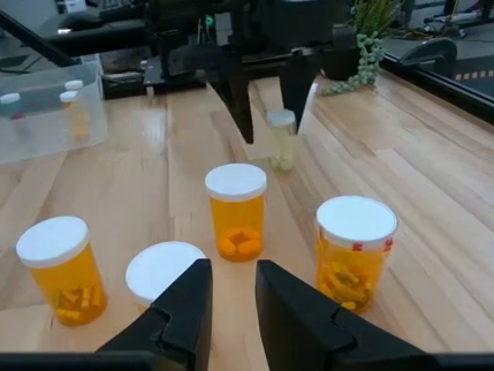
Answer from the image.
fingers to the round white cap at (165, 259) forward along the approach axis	8.7 cm
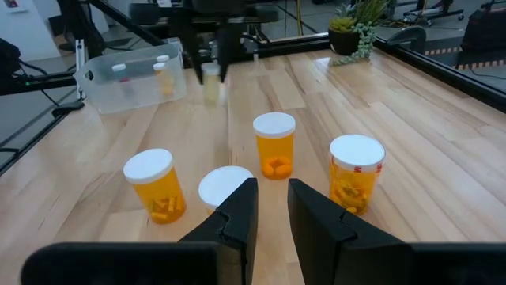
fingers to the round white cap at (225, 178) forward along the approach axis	8.7 cm
